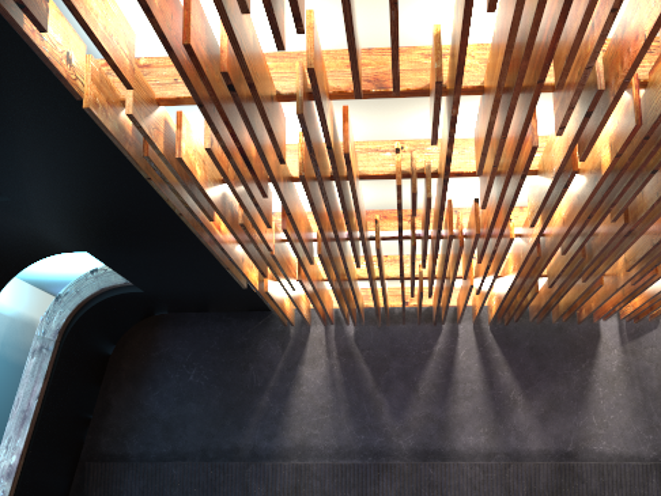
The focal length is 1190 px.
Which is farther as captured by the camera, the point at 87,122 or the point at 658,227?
the point at 658,227

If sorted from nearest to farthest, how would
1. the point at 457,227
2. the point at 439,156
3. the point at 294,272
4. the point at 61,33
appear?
1. the point at 61,33
2. the point at 439,156
3. the point at 457,227
4. the point at 294,272

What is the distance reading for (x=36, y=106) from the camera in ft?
15.1

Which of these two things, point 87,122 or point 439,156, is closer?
point 87,122

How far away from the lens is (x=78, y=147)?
519cm

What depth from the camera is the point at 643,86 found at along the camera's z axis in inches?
183

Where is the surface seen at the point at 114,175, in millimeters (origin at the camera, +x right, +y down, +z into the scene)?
(-1042, -349, 5707)

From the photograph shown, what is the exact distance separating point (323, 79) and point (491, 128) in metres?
0.71

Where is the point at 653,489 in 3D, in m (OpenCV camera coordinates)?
(2.70, 2.01, 10.42)

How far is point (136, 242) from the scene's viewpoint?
7.40 metres

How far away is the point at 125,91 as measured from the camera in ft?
15.4

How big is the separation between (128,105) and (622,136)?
6.42 ft

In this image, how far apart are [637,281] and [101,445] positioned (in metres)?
5.05

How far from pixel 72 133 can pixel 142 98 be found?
0.65 metres

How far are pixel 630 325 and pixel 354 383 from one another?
2.46m

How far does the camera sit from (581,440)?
34.6ft

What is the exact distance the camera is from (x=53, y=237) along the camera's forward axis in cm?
720

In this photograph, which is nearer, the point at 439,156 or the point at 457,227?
the point at 439,156

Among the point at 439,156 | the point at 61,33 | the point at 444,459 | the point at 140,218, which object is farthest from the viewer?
the point at 444,459

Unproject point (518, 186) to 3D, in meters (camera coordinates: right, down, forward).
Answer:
(0.86, -0.29, 5.54)

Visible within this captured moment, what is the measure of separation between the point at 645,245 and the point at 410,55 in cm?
311

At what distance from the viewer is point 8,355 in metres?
11.8

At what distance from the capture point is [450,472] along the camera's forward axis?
10546 millimetres
